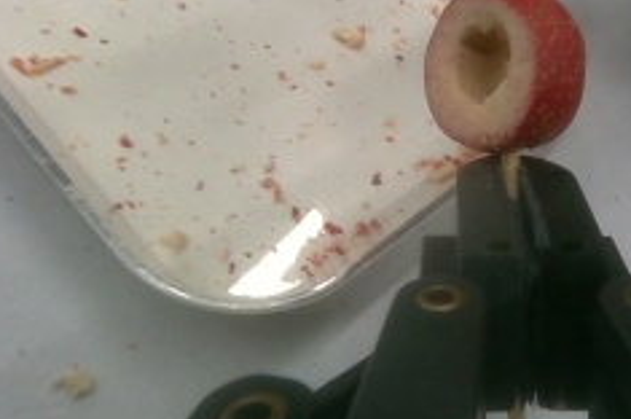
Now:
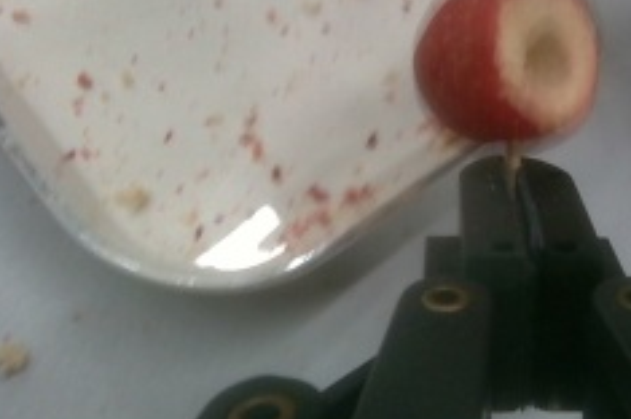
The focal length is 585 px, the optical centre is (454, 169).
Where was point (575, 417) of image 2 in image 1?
[581, 417]
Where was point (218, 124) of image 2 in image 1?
[242, 173]
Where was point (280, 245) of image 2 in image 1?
[303, 274]
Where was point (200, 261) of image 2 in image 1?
[234, 291]
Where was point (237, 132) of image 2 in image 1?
[259, 179]
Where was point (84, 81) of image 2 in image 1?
[125, 142]
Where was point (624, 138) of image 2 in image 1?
[604, 162]
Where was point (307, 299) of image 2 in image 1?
[329, 320]
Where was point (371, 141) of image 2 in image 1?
[376, 178]
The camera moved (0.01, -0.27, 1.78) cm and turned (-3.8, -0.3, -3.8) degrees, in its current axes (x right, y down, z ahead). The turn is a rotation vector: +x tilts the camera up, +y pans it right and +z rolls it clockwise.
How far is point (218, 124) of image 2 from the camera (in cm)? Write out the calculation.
Match in image 1: (242, 173)
Lens distortion: small
Without the rotation = (242, 173) rotated by (3.8, 0.3, 3.8) degrees = (246, 120)
Shift in x = 246 − 218 = 28 px
Pixels from centre = 246 − 454 = -208 px
Depth = (focal length × move right − pixels from centre × move ahead) / shift = (585 × 0.01 − (-208) × 1.78) / 28 = (5.85 − (-370.24)) / 28 = 376.09 / 28 = 13.4 cm
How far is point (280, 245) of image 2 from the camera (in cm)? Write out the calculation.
Match in image 1: (303, 274)
Lens distortion: small
Without the rotation = (303, 274) rotated by (3.8, 0.3, 3.8) degrees = (302, 224)
Shift in x = 302 − 280 = 22 px
Pixels from centre = 302 − 454 = -152 px
Depth = (focal length × move right − pixels from centre × move ahead) / shift = (585 × 0.01 − (-152) × 1.78) / 22 = (5.85 − (-270.56)) / 22 = 276.41 / 22 = 12.6 cm
